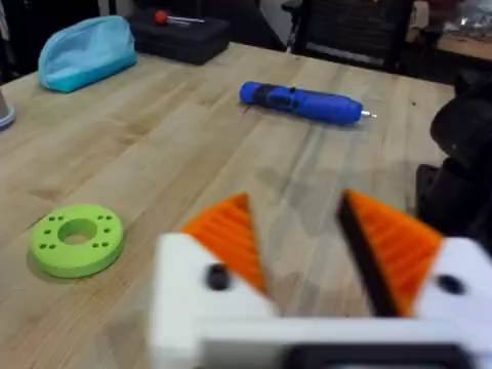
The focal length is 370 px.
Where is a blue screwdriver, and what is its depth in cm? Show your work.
Pixel: (299, 103)
Edge pixels: (238, 93), (374, 116)
Size in the image = √((374 − 238)² + (116 − 93)²) = 138 px
Physical size ≈ 23.6 cm
Depth = focal length × physical size / size in the image = 370 × 23.6 / 138 = 63.3 cm
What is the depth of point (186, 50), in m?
0.794
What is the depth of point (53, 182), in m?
0.460
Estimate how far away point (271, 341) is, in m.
0.087
